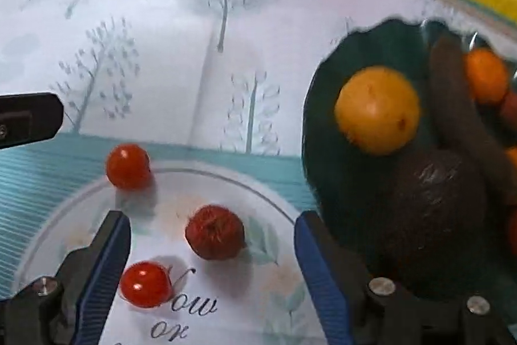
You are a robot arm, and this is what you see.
if the fingers only open to 62 mm, is the dark red fruit at [214, 231] too wide for them?
(A) No
(B) Yes
(A) No
depth check: moving the avocado to the dark green plate at [330, 76], does it go closer to the camera or farther from it?
(A) closer
(B) farther
(B) farther
In relation to the dark green plate at [330, 76], is the cherry tomato at [128, 166] right or left in the image?
(A) right
(B) left
(B) left
